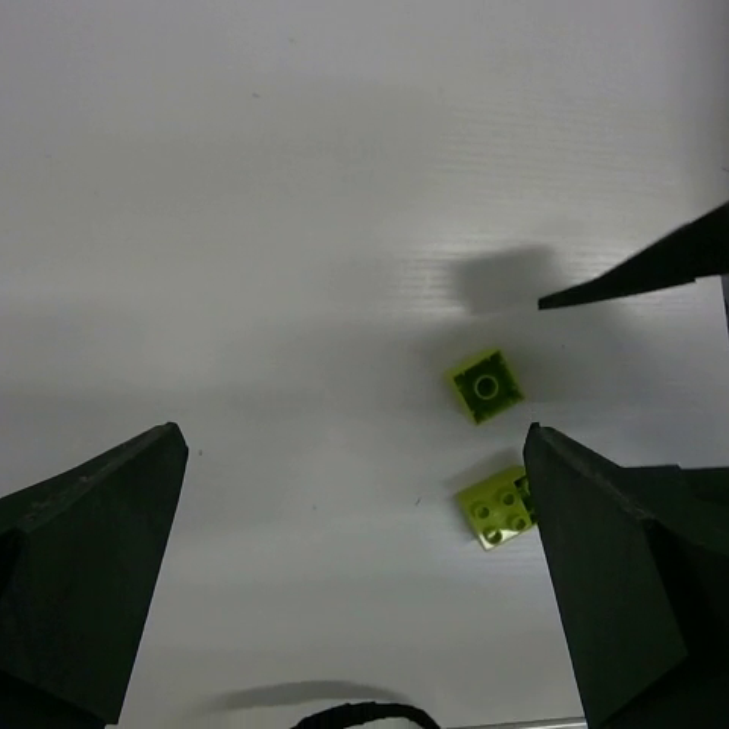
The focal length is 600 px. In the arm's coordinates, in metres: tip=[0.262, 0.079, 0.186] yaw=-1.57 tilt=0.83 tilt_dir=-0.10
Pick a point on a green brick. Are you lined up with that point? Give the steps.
Green brick: at (486, 388)
Going straight down, the gripper lands at: (329, 383)
Offset right in the image ≈ 0.086 m
Offset up in the image ≈ -0.002 m
Image right, in the arm's axes = (cos(yaw), sin(yaw)) = (cos(-1.57), sin(-1.57)) = (0.001, -1.000)
Image up, in the arm's axes = (-sin(yaw), cos(yaw)) = (1.000, 0.001)
Move = offset right · image right + offset up · image up = 0.086 · (0.001, -1.000) + (-0.002) · (1.000, 0.001) = (-0.002, -0.086) m
Goal = tip + move = (0.262, 0.079) + (-0.002, -0.086) = (0.260, -0.007) m
Length of the move = √((-0.002)² + (-0.086)²) = 0.086 m
Lined up (within 0.02 m)? 0.086 ≥ 0.02, so no
